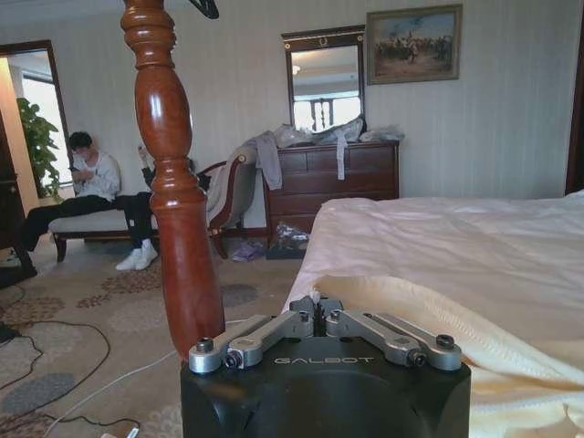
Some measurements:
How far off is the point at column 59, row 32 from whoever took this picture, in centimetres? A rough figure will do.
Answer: 359 cm
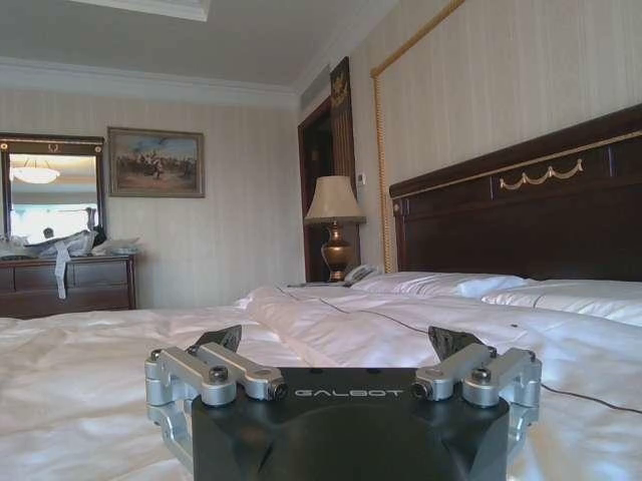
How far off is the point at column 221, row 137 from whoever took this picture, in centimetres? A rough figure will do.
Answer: 379 cm
